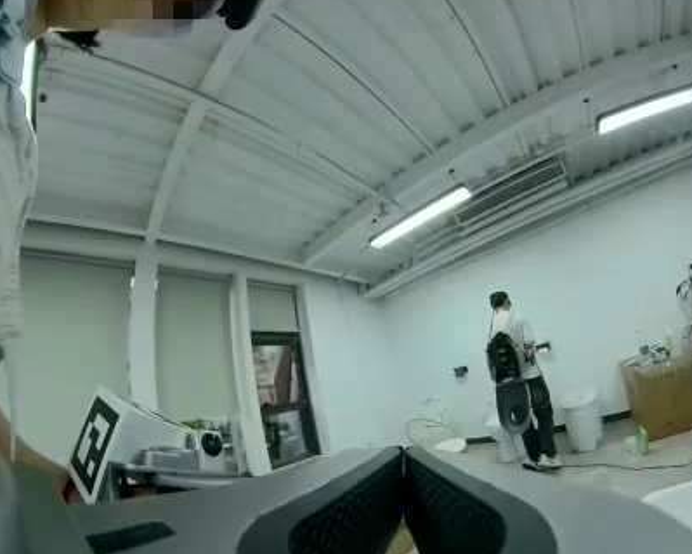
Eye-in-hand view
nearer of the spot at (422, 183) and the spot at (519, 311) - The spot at (422, 183).
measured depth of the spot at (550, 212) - 2.37 m.
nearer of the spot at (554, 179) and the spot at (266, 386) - The spot at (554, 179).
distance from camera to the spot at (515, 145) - 2.05 m.
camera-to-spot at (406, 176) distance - 2.31 m.
